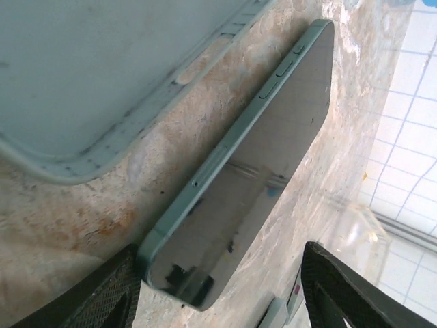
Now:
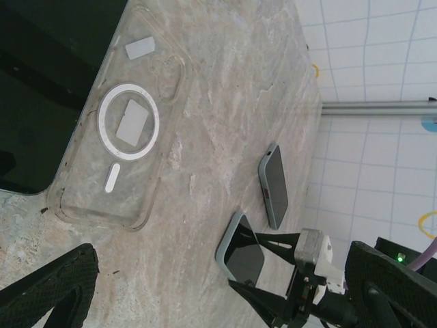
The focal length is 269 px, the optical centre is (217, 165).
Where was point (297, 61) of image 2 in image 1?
[360, 168]
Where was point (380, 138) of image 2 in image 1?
[398, 260]
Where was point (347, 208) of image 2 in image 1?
hidden
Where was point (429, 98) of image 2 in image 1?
out of view
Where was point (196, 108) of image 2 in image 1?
[299, 210]
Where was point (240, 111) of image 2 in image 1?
[316, 212]
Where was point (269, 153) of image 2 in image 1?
hidden
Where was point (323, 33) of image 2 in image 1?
[389, 151]
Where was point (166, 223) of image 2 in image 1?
[236, 315]
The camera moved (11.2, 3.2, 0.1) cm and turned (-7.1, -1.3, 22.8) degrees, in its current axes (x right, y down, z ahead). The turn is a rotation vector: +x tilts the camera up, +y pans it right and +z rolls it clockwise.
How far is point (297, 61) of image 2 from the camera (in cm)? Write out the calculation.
Match in image 1: (360, 168)
Lens distortion: small
Without the rotation = (360, 168) rotated by (7.1, 1.3, -22.8) degrees = (354, 76)
Disparity in x = 354 - 297 = 57 px
Pixels from centre = 354 - 217 = 137 px
Depth = (focal length * move right - pixels from centre * move ahead) / disparity = (269 * 11.2 - 137 * 0.1) / 57 = (3012.8 - 13.7) / 57 = 2999.1 / 57 = 52.6 cm
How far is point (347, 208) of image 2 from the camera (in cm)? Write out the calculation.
Match in image 1: hidden, so can't triangulate
Depth ~ 70.4 cm
